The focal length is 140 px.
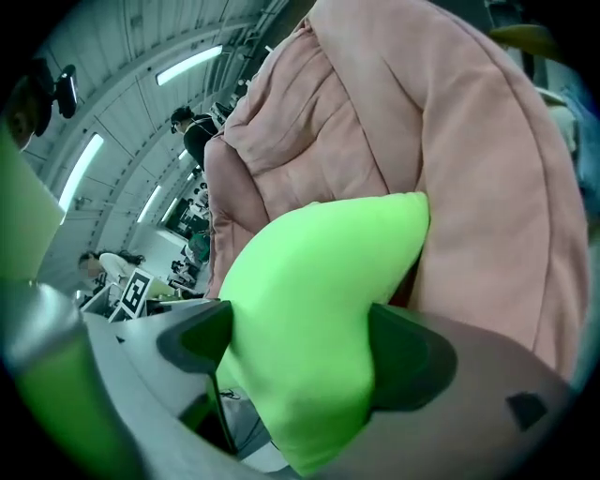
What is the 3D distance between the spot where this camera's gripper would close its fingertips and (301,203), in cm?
28.7

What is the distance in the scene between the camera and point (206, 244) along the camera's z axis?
2.852 meters

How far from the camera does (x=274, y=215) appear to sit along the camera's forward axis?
1.337 ft

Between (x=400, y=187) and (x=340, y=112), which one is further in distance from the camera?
(x=340, y=112)

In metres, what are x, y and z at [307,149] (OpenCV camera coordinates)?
(0.015, -0.199, 0.292)

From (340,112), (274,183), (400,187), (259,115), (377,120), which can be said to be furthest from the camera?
(274,183)

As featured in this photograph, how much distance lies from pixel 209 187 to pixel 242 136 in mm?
206

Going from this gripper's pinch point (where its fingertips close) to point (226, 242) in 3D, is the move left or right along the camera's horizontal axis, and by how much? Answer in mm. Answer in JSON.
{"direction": "left", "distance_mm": 219}

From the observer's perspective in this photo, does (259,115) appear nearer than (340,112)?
No

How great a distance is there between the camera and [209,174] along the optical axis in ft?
1.323

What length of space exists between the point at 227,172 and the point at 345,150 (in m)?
0.356

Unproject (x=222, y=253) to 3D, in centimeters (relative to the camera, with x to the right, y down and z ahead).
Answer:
(-23.7, 5.0, 39.2)

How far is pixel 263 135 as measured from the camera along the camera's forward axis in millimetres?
283

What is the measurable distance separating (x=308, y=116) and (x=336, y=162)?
10.6 centimetres

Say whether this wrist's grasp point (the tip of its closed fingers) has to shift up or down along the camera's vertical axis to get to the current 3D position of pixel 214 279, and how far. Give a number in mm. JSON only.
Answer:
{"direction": "down", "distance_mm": 75}

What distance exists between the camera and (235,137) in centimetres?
31.9

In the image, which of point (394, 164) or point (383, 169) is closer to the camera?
point (394, 164)

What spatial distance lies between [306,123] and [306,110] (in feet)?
0.085

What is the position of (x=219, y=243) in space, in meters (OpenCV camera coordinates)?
(-0.252, 0.019, 0.401)

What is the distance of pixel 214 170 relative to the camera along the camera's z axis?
39.4cm

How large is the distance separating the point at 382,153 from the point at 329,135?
115mm

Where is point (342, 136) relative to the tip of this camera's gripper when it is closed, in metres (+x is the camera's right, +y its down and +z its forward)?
(0.078, -0.227, 0.102)

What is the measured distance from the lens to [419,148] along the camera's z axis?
4.04 inches

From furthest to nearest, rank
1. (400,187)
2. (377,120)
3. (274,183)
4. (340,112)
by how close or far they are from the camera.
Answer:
(274,183)
(340,112)
(400,187)
(377,120)

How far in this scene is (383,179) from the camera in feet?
0.645

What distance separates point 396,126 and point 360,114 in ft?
0.279

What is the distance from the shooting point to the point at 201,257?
2.864 meters
